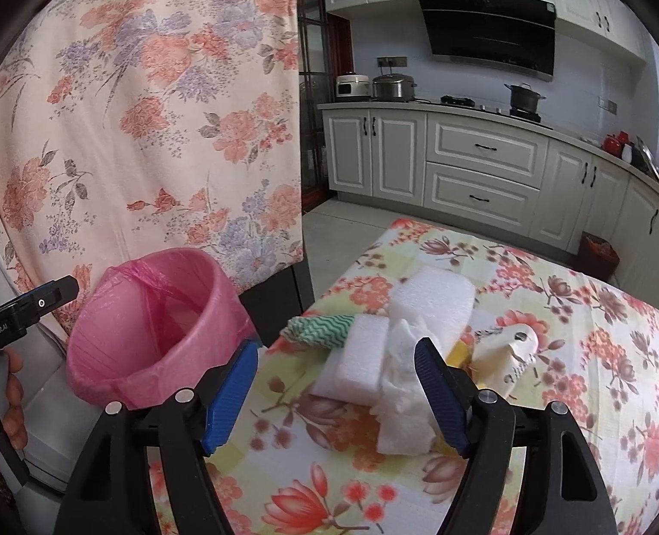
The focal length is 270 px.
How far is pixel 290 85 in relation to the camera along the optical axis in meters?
0.51

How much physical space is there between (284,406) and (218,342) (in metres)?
0.09

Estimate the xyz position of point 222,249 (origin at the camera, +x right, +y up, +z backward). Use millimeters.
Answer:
(-221, 39, -516)

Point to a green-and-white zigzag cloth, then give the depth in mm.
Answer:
(321, 332), 246 mm

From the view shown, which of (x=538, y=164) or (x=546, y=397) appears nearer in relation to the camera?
(x=546, y=397)

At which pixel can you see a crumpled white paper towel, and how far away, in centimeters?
(405, 419), 15.9 centimeters

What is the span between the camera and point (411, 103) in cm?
131.2

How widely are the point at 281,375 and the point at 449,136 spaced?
1553 millimetres

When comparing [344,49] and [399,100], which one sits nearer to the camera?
[399,100]

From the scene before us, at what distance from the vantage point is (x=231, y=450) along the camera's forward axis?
0.611 ft

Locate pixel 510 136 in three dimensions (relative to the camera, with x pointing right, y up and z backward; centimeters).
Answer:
(98.2, 73.3, -106.9)

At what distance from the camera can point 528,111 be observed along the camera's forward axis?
105.3cm

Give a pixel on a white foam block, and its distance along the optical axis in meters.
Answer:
(359,367), 0.163 meters

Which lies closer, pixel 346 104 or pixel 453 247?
pixel 453 247

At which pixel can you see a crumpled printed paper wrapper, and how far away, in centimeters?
(512, 345), 18.7 centimeters

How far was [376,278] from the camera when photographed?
1.167ft

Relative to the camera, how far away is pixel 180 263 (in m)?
0.34

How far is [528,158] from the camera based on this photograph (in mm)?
1066

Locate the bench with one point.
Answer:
(592, 380)

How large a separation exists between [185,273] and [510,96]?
1.91 meters

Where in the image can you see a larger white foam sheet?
[437,298]

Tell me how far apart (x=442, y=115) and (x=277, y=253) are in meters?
1.29

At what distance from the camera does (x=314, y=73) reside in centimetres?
171.7
